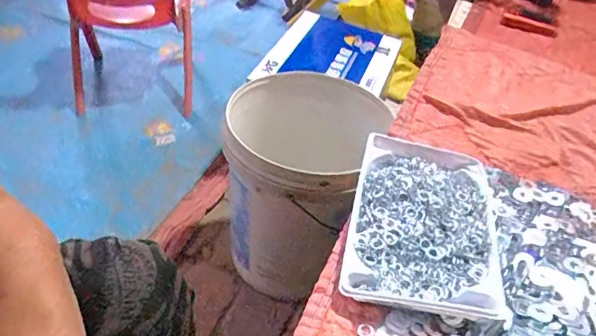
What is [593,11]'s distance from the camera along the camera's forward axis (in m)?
0.748

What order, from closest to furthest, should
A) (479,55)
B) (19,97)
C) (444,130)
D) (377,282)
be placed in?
1. (377,282)
2. (444,130)
3. (479,55)
4. (19,97)

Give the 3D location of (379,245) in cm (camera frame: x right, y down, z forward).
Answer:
(8.4, 8.0, 49.7)

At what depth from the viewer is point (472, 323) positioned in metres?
0.446

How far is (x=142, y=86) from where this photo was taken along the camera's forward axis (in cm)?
125.2

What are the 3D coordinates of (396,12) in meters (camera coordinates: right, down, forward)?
(0.246, -0.389, 1.203)

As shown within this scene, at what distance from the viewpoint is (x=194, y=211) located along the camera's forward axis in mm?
1080

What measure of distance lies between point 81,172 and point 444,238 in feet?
3.021

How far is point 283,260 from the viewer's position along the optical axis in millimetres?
844

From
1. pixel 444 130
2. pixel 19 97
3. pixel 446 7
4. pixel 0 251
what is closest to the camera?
pixel 0 251

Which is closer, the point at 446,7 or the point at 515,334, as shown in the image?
the point at 515,334

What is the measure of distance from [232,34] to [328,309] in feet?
3.728

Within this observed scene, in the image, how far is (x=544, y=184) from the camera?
23.49 inches

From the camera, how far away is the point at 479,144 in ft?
2.099

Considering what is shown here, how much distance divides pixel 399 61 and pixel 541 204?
764 millimetres

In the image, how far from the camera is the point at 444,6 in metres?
0.968

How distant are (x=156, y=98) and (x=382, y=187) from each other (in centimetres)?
89.1

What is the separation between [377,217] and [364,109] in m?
0.366

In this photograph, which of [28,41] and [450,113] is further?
[28,41]

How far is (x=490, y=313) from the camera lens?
1.421 ft

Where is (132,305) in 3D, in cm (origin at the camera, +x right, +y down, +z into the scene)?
(-13.2, 11.0, 38.4)

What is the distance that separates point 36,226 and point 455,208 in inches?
16.05
